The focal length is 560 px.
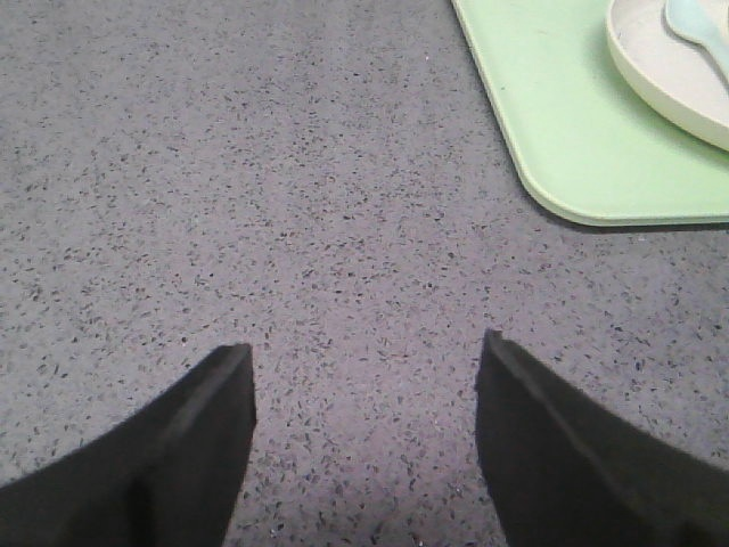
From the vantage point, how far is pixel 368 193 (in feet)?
0.92

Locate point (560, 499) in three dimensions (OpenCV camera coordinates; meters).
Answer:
(0.028, 0.036, 0.081)

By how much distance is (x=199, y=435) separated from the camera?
87 millimetres

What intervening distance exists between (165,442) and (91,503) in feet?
0.05

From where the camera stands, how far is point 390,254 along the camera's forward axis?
0.842 feet

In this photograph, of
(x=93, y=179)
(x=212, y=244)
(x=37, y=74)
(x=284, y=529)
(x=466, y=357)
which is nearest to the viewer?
(x=284, y=529)

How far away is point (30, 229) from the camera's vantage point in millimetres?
251

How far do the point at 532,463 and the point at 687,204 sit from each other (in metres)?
0.25

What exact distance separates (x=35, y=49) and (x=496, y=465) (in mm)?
358

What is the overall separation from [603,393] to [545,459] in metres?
0.15

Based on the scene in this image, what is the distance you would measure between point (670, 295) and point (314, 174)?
6.97 inches

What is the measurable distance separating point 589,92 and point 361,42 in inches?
5.80

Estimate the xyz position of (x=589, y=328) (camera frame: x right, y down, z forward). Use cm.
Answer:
(9.6, 3.4, 24.1)

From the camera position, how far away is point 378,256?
255mm

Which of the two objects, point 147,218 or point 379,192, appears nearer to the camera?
point 147,218

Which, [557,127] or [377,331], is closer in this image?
[377,331]

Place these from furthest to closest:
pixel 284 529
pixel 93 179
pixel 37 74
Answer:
pixel 37 74
pixel 93 179
pixel 284 529

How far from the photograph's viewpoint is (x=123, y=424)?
82 mm

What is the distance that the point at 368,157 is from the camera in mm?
297

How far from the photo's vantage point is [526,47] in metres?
0.37

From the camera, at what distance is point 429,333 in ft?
0.76

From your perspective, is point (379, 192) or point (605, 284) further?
point (379, 192)

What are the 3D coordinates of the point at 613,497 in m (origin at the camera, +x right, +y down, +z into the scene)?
(0.030, 0.030, 0.069)
